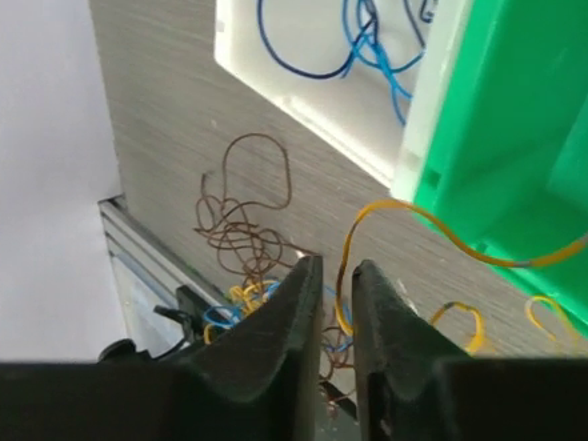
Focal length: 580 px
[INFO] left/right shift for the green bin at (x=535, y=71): right: 60 millimeters
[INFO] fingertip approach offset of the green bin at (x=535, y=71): 57 millimeters
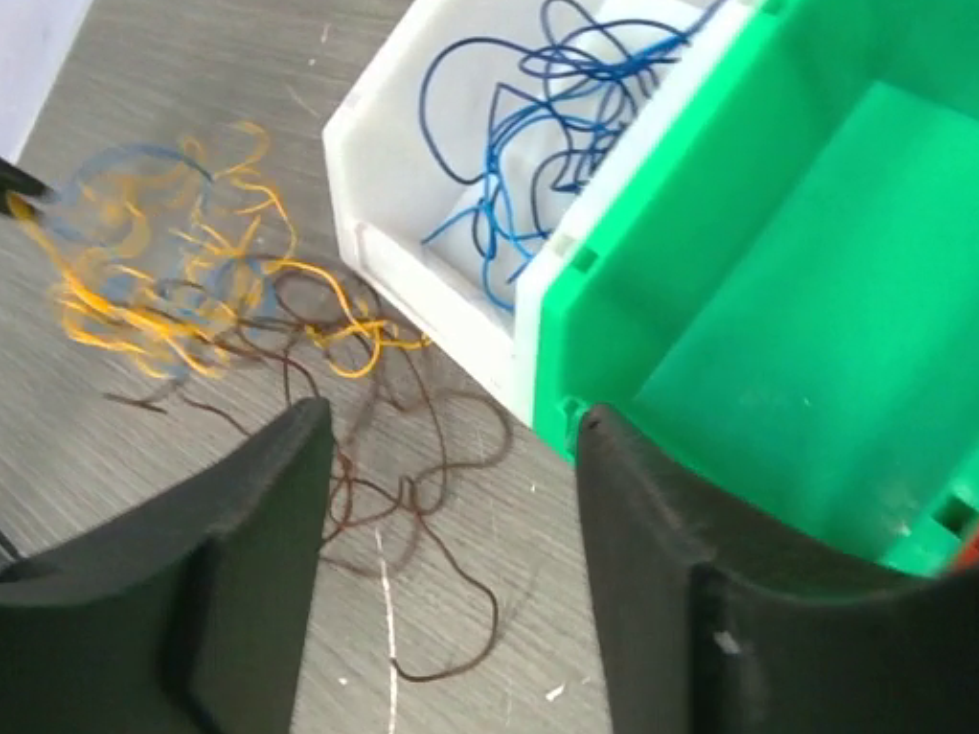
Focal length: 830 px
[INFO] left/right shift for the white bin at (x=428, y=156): left: 11 millimeters
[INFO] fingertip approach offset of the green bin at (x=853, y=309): 93 millimeters
